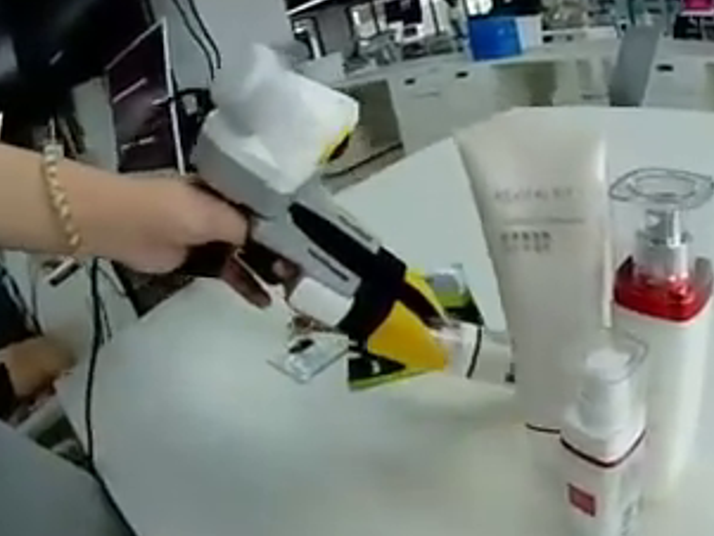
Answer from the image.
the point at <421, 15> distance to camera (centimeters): 522
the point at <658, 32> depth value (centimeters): 163
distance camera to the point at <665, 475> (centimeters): 20
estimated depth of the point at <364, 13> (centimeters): 531
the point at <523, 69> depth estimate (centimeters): 261
